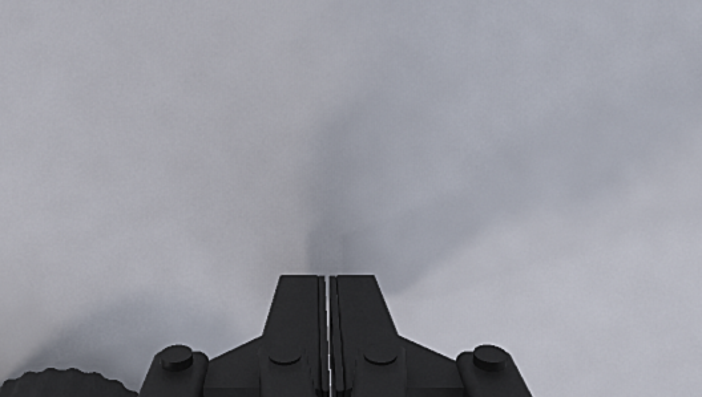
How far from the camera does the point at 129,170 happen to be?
12.9cm

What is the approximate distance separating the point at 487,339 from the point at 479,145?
42 mm

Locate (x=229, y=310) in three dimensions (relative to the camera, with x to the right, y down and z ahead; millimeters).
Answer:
(-24, 22, 143)

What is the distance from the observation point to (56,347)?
0.465ft

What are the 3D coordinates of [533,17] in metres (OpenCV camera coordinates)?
(0.030, -0.030, 0.127)

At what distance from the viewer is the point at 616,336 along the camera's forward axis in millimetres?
156

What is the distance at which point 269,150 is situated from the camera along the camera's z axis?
0.430ft

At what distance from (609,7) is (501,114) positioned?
0.081ft

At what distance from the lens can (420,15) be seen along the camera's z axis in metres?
0.125

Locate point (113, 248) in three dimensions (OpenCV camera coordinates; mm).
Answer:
(-44, 9, 135)

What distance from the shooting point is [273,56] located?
125 mm

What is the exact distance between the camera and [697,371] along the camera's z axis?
0.162 m

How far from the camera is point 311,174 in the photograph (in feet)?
0.439

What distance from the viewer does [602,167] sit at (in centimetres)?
14.0
